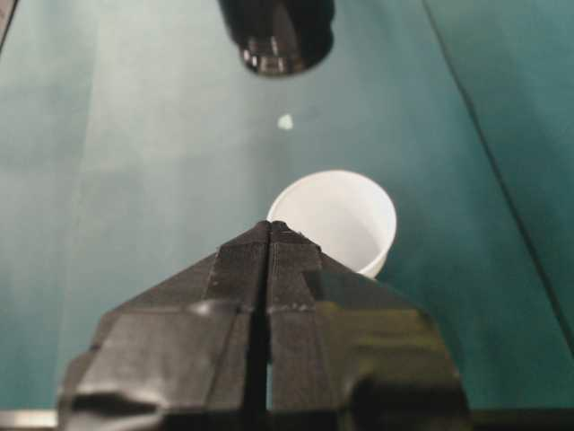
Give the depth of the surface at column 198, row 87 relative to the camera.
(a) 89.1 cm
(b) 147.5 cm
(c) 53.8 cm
c
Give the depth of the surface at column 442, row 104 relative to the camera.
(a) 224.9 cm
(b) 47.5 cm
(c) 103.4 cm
b
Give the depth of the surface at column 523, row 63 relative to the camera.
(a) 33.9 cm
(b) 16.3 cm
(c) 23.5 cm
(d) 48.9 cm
d
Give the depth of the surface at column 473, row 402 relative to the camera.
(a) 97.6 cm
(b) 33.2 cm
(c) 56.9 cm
b
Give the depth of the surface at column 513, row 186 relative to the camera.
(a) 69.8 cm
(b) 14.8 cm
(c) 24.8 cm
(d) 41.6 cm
d
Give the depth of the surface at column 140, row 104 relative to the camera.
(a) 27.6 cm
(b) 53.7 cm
b
